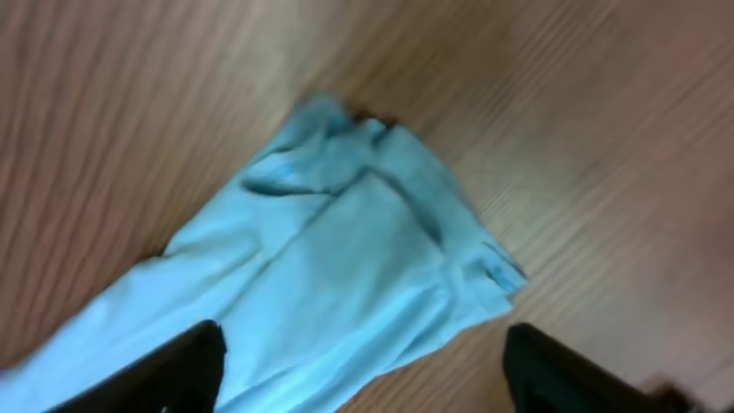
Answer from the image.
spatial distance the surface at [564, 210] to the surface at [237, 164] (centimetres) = 19.7
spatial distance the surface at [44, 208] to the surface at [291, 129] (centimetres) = 15.7
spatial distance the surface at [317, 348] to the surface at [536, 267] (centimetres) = 16.0
